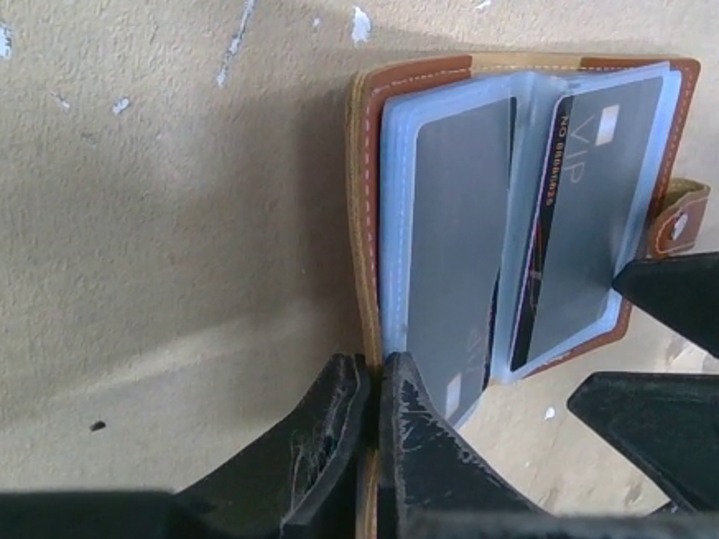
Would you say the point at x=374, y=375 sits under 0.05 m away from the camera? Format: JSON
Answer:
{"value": false}
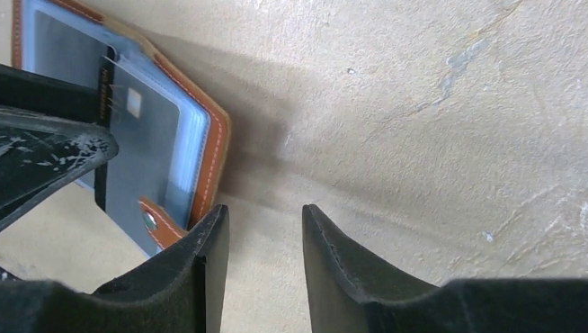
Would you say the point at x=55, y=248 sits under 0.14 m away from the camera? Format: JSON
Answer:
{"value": false}
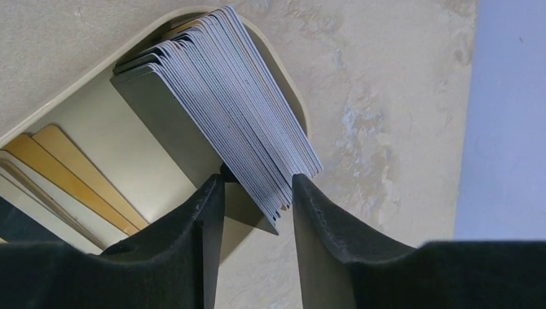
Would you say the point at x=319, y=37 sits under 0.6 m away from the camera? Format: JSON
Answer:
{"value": true}
